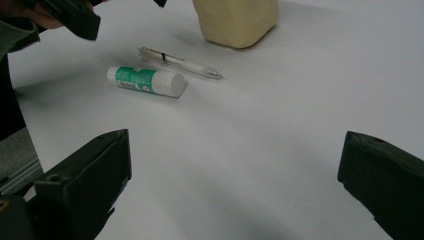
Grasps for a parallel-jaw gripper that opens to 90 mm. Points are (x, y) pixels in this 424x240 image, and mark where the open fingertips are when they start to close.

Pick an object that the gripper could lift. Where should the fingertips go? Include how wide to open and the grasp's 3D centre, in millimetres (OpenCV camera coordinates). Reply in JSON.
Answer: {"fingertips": [[130, 106], [162, 69]], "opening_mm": 63, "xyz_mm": [-74, -39, 253]}

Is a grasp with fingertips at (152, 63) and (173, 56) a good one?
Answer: No

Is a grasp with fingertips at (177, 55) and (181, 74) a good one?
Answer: No

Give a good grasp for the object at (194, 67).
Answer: [[168, 75], [189, 54]]

